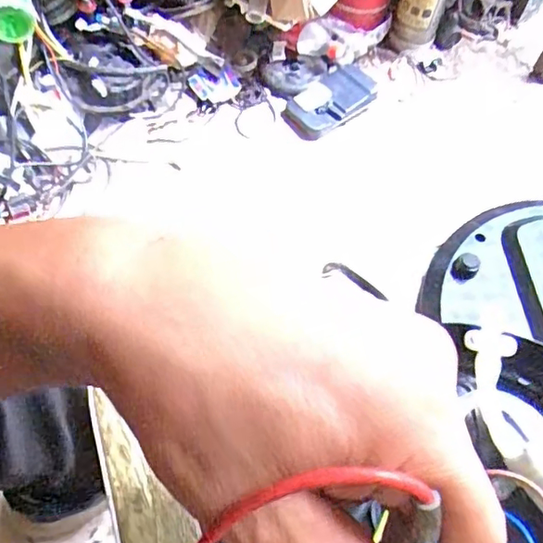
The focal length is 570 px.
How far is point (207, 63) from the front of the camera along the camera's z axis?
1.031m

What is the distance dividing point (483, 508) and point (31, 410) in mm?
318

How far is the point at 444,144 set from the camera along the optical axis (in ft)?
4.009

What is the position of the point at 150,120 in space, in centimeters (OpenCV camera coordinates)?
(-21.9, -27.3, 102.6)

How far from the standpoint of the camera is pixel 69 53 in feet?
3.230

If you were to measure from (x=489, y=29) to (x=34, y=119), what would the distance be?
3.137ft

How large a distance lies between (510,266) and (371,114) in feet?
2.619

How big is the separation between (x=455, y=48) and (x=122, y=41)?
694mm

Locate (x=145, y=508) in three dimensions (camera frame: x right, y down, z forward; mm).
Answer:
(-64, 121, 288)

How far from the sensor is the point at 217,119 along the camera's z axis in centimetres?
107.8

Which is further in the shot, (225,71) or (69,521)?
(225,71)

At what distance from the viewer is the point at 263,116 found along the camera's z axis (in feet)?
3.540

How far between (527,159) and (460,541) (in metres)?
1.279

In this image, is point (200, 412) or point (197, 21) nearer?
point (200, 412)

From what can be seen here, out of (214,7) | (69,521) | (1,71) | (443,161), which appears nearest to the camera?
(69,521)

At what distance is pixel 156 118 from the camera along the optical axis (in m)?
1.027

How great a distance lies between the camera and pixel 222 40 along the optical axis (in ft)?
3.504

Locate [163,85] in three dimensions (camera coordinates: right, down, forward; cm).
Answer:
(-19.4, -33.4, 101.7)

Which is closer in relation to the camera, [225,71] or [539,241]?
[539,241]

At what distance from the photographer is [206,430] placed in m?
0.136

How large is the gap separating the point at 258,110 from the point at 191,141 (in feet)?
0.463

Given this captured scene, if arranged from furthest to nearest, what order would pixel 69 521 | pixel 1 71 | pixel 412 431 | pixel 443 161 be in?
pixel 443 161 → pixel 1 71 → pixel 69 521 → pixel 412 431

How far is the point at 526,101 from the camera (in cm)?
121.9
